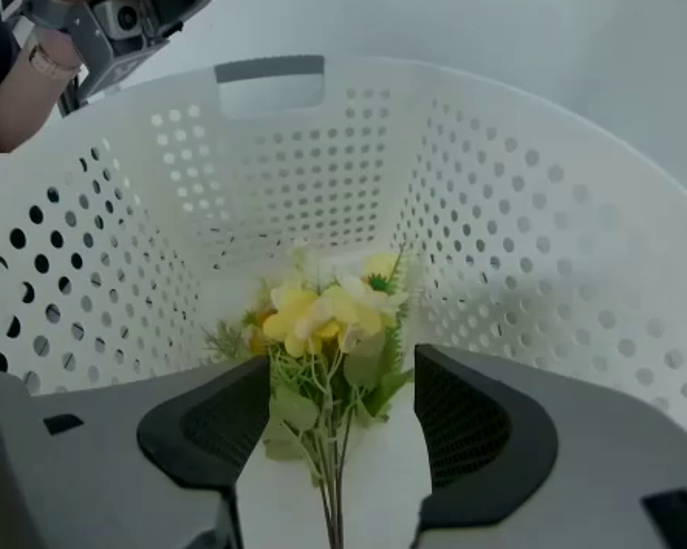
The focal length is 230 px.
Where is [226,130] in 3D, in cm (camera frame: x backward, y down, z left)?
(-15.6, -11.5, 9.6)

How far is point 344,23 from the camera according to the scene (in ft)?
0.761

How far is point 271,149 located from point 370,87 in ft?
0.329

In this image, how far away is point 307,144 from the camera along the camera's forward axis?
0.182 m

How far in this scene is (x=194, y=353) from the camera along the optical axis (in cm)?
21.0

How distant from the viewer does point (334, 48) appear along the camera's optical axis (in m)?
0.263

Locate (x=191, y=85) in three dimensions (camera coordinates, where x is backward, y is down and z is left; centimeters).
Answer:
(-12.2, -13.8, 11.6)

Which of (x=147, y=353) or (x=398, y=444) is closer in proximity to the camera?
(x=147, y=353)

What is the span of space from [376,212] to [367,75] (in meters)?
0.143

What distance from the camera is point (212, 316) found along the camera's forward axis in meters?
0.246

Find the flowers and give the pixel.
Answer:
(317,316)

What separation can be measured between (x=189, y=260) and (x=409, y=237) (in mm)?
245

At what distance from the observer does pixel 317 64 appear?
13.9 cm

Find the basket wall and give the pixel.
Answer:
(542,246)

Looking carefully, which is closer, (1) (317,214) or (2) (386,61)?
(2) (386,61)

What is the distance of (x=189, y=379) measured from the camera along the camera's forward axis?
6.3cm

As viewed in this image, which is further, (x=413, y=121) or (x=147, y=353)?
(x=413, y=121)

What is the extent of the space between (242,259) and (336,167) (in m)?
0.148

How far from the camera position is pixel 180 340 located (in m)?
0.190
